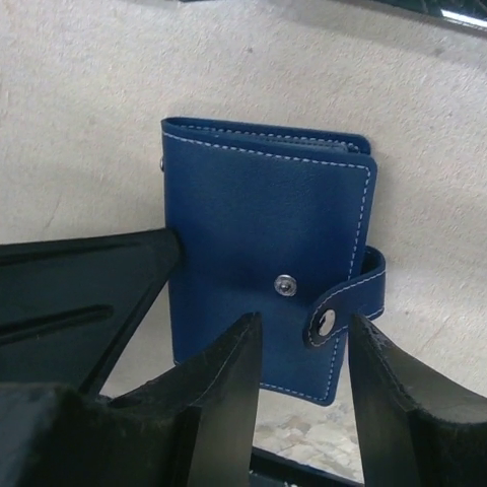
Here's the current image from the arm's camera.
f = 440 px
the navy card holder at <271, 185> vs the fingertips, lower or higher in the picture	higher
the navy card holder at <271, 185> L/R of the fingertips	left
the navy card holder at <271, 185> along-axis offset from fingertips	3.6 centimetres
